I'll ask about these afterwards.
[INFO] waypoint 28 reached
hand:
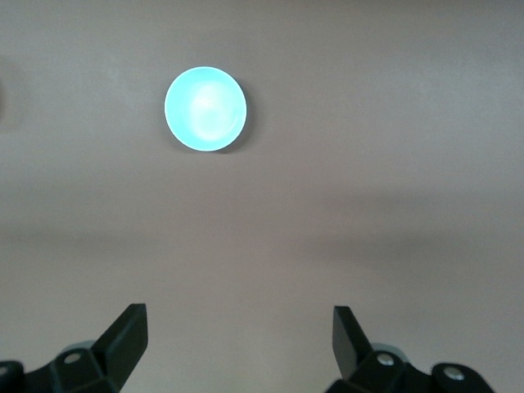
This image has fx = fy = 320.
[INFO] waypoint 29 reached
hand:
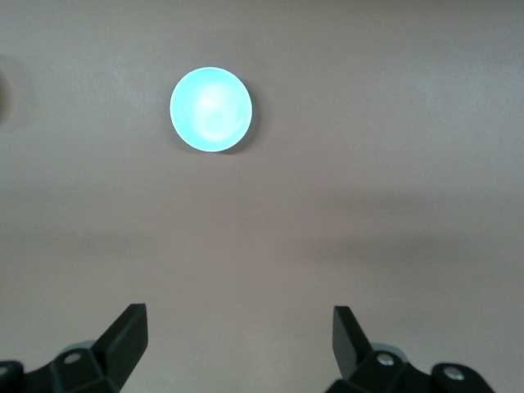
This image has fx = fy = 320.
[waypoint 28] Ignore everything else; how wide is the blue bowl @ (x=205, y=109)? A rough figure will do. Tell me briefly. 12 centimetres or so.
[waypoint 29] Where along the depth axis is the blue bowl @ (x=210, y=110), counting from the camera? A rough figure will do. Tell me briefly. Roughly 50 centimetres.
